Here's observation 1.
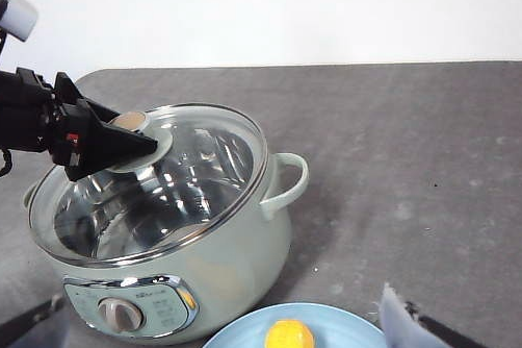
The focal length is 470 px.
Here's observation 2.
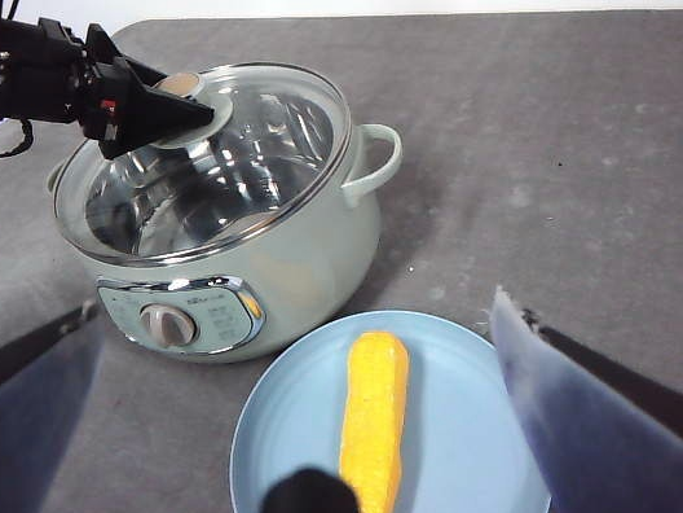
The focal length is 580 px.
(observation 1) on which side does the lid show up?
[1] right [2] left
2
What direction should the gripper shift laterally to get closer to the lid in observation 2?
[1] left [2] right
1
